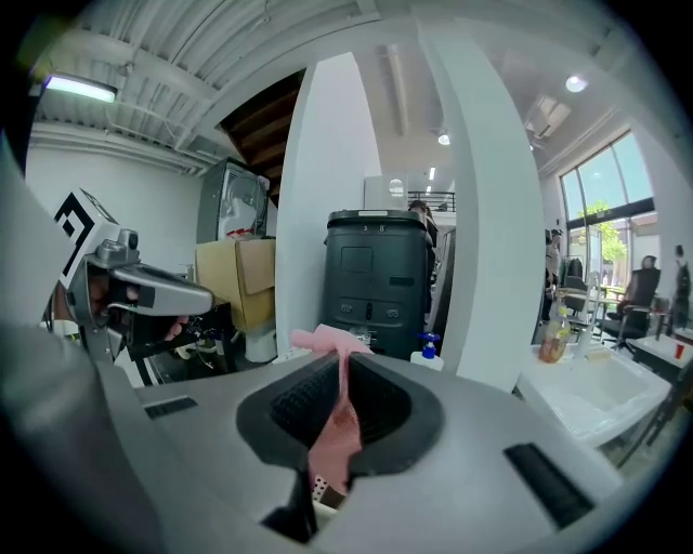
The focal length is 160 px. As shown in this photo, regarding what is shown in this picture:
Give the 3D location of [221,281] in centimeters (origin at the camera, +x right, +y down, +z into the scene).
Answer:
(-67.6, 4.0, 75.2)

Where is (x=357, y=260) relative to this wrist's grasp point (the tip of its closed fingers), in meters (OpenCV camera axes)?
(0.058, -0.121, 0.673)

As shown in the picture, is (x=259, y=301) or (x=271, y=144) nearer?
(x=259, y=301)

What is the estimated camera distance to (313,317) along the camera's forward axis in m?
1.087

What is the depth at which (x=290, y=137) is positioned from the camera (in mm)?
779

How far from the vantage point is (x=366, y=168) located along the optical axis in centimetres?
201.9

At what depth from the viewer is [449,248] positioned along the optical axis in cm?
92.0

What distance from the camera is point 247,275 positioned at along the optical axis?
2.317 feet

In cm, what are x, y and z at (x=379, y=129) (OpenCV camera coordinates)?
(90.6, -407.9, 365.3)

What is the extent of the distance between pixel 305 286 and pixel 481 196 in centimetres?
92.9

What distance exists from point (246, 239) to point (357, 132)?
1.889 meters

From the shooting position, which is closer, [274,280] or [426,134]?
[274,280]

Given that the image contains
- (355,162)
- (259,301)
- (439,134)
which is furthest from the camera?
(439,134)

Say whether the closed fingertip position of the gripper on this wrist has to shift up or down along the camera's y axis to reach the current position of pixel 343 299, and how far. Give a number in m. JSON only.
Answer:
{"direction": "down", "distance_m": 0.072}

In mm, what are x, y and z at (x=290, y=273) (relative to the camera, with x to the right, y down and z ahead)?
(-303, -6, 849)

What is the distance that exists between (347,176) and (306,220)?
0.818 meters

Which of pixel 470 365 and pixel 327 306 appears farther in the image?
pixel 327 306

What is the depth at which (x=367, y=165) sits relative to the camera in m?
2.060

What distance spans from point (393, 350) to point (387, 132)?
17.847 ft

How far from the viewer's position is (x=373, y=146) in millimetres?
2301

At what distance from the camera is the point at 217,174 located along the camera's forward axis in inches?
46.11

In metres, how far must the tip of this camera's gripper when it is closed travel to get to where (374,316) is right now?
0.696

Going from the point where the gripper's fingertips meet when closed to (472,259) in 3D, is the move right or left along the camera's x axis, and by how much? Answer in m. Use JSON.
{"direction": "right", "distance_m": 0.339}

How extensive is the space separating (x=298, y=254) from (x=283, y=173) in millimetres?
476

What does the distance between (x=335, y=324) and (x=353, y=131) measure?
77.68 inches

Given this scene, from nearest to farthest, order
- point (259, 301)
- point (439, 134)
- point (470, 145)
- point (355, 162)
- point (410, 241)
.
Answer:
point (470, 145), point (410, 241), point (259, 301), point (355, 162), point (439, 134)

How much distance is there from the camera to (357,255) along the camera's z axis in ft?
2.554
